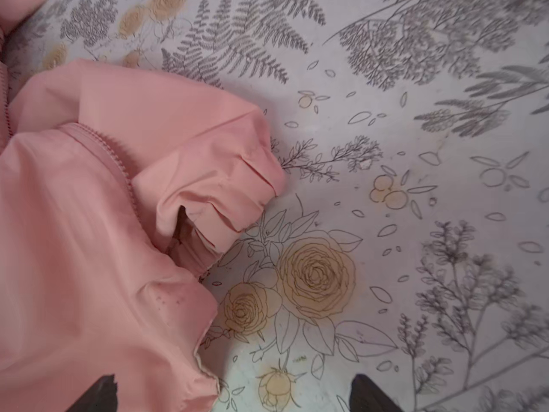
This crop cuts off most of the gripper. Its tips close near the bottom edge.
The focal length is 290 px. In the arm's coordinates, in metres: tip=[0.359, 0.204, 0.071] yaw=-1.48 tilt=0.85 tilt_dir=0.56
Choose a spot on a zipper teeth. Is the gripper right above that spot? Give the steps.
Zipper teeth: pixel (93, 134)
Spot straight below the gripper: (282, 365)
Error right in the image ~ -0.088 m
Error up in the image ~ 0.116 m
Image right, in the arm's axes = (cos(yaw), sin(yaw)) = (cos(-1.48), sin(-1.48)) = (0.091, -0.996)
Image up, in the arm's axes = (-sin(yaw), cos(yaw)) = (0.996, 0.091)
Move = error right * image right + error up * image up = -0.088 * (0.091, -0.996) + 0.116 * (0.996, 0.091) = (0.108, 0.098) m
Goal = tip + move = (0.359, 0.204) + (0.108, 0.098) = (0.467, 0.302) m
Distance to move = sqrt(0.108**2 + 0.098**2) = 0.146 m
Lined up (within 0.02 m)? 0.146 >= 0.02, so no
